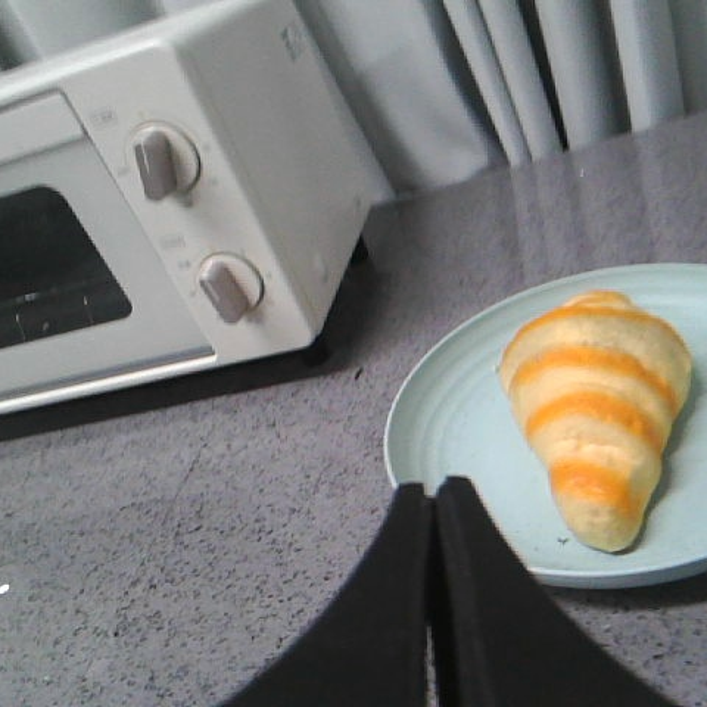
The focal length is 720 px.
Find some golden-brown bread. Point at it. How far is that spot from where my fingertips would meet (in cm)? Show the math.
Where the fingertips would meet: at (445, 534), depth ~ 11.7 cm
Golden-brown bread: at (594, 374), depth ~ 29.4 cm
Ahead = object depth - fingertip depth = 29.4 - 11.7 = 17.7 cm
Right of the fingertips ~ 6.2 cm
Down from the fingertips ~ -1.7 cm
Total distance = sqrt(ahead**2 + right**2 + down**2) = sqrt(17.7**2 + 6.2**2 + (-1.7)**2) = 18.8 cm
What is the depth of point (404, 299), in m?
0.504
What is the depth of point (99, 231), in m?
0.405
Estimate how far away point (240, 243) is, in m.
0.393
